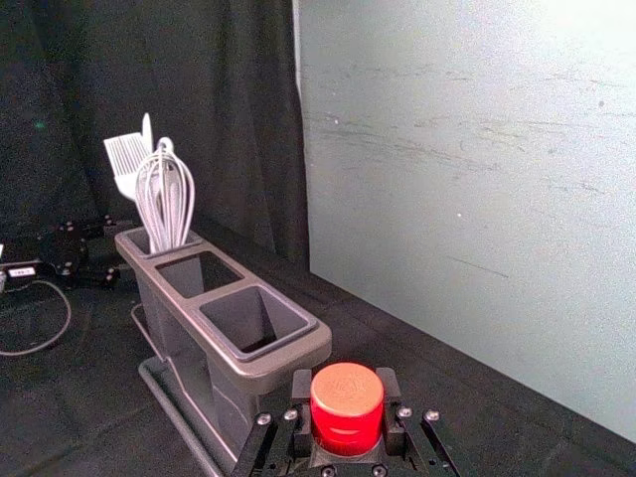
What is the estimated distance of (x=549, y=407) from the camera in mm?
369

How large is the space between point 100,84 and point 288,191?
467mm

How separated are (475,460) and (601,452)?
106 millimetres

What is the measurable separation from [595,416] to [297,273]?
55.6 cm

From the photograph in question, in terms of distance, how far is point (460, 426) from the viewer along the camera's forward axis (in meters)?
0.355

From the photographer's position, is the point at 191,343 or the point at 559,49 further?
the point at 559,49

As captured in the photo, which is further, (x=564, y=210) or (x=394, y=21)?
(x=394, y=21)

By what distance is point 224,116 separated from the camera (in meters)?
0.923

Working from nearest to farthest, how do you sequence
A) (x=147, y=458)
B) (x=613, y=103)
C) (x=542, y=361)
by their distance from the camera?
(x=147, y=458) < (x=613, y=103) < (x=542, y=361)

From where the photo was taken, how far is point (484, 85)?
62.7cm

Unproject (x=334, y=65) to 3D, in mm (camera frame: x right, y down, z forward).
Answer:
(37, -379, 846)

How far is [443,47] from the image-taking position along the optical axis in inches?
25.90

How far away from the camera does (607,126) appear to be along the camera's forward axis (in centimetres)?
52.6

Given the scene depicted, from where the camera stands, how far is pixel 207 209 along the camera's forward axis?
0.992 metres

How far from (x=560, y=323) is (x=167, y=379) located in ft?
2.007

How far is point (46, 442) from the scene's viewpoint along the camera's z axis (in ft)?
1.128

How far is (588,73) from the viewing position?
524mm

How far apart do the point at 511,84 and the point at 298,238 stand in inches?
24.75

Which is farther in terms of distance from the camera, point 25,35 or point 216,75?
point 216,75

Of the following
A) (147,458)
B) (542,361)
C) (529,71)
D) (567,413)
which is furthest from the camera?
(542,361)

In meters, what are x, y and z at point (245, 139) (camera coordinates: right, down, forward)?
(-0.175, -0.246, 0.961)

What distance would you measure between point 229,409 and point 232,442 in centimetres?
3.0

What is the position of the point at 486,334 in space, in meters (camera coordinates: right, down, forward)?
(0.330, 0.185, 0.760)
